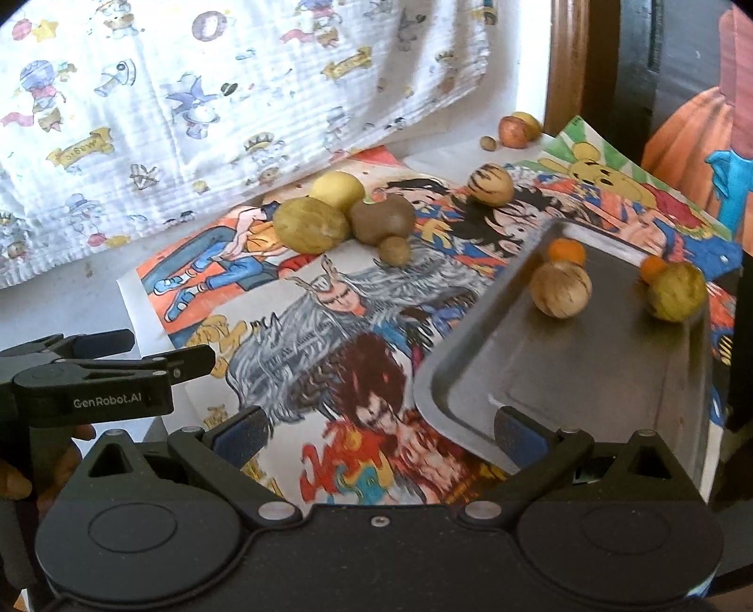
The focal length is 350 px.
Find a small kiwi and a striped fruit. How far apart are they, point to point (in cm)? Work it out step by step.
Small kiwi: at (394, 249), depth ≈ 29.7 cm
Striped fruit: at (489, 184), depth ≈ 36.0 cm
Gap in the image plane ≈ 14.4 cm
Depth gap = 36.0 − 29.7 = 6.3 cm
Straight-line distance = √(gap in the image plane² + depth gap²) = √(14.4² + 6.3²) = 15.7 cm
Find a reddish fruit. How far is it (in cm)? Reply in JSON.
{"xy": [512, 132], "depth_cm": 52.0}
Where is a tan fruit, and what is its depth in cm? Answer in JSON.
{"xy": [559, 290], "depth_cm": 23.4}
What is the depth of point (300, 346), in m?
0.243
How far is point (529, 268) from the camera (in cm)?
29.1
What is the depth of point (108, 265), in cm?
31.4
